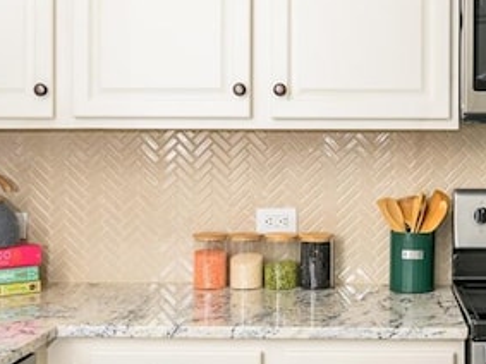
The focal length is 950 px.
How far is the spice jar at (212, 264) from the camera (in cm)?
269.2
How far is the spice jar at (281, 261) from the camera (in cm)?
270.5
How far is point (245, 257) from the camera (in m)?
2.674
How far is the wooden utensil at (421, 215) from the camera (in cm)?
265.6
